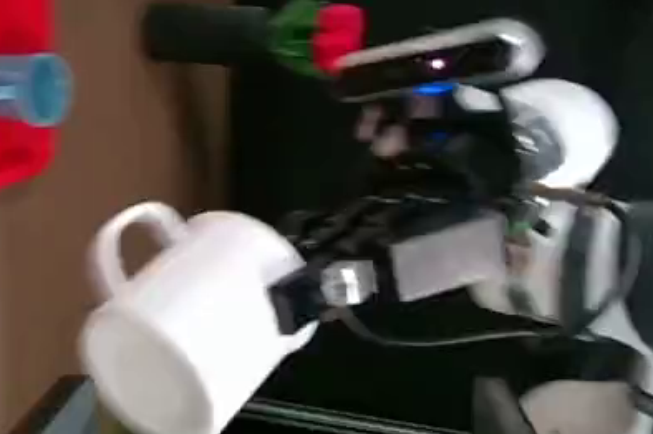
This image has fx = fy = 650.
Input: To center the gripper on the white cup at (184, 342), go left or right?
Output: Left
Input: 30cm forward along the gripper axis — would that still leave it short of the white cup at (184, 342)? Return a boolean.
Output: False
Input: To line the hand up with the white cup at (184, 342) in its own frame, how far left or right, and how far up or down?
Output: Left by 6.4cm / down by 5.2cm
